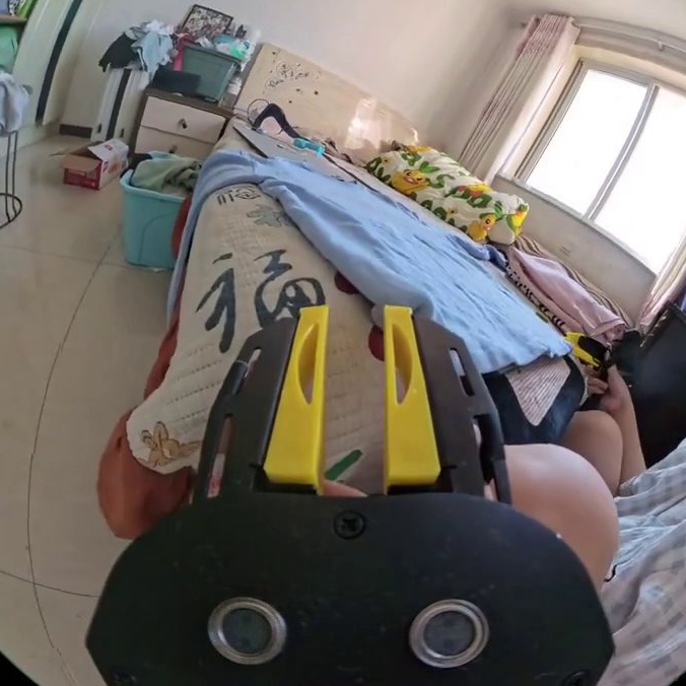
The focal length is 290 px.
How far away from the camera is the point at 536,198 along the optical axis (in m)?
1.986

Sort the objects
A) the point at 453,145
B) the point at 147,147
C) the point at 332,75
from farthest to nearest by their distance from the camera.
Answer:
the point at 453,145
the point at 332,75
the point at 147,147

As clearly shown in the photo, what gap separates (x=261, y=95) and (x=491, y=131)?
226.4cm

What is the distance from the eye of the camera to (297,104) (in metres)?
1.948

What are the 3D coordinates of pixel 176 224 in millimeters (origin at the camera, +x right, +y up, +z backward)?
(-598, 396, -851)

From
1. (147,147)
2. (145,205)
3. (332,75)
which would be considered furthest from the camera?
(332,75)

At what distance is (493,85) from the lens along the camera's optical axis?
197.7cm

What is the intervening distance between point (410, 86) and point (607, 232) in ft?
7.871

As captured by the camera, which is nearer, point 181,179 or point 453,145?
point 181,179

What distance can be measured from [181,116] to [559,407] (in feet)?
7.726

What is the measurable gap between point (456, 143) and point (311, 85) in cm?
169.7

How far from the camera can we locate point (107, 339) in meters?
0.695

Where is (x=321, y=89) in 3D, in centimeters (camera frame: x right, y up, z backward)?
(-23.3, 227.8, -193.1)

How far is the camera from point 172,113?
1289 millimetres

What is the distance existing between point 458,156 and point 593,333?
103.82 inches

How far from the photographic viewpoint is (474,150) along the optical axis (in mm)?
2287

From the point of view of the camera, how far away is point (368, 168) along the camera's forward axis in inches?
79.09

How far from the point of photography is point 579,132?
1.654m

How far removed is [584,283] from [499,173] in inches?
58.64

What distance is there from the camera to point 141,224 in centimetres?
81.8

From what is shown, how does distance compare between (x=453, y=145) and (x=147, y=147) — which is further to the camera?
(x=453, y=145)

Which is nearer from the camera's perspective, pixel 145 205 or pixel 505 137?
pixel 145 205

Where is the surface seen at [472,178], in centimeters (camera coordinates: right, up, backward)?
(103.6, 129.0, -187.2)
